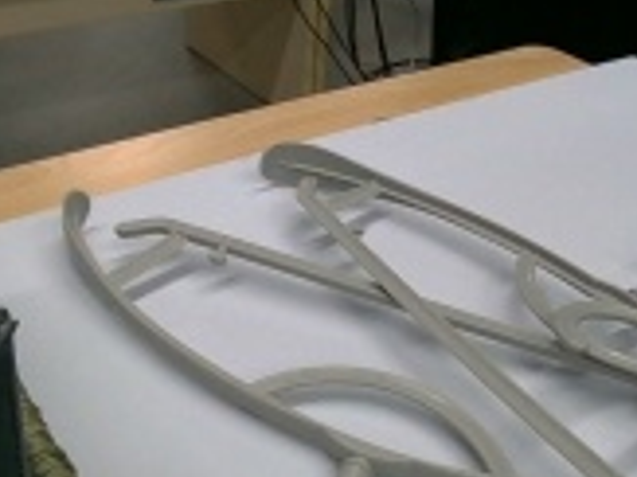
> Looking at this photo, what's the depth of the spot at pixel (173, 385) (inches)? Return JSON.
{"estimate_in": 14.9}
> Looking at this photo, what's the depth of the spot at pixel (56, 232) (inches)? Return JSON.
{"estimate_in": 18.7}
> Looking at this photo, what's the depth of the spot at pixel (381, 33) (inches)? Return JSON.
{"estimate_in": 82.9}
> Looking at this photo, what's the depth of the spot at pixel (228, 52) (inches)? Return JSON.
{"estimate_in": 85.3}
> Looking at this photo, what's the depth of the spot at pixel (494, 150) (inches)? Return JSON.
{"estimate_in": 23.1}
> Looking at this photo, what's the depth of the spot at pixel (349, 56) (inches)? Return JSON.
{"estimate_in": 79.6}
